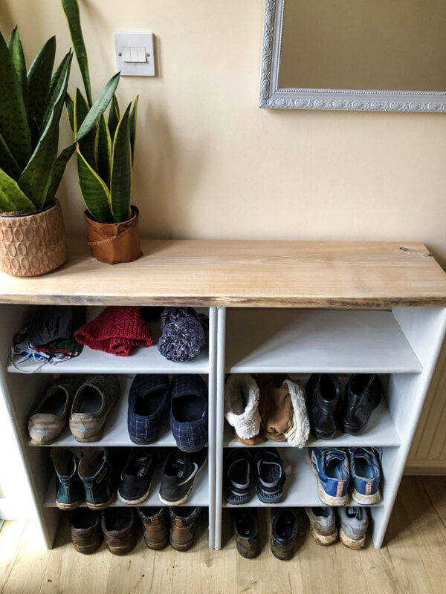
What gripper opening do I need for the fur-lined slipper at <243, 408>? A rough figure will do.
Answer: 0.1 metres
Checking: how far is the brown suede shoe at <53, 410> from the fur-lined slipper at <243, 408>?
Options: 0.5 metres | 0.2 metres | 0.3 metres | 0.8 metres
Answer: 0.5 metres
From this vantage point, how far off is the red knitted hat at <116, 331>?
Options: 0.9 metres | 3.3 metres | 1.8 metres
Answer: 1.8 metres
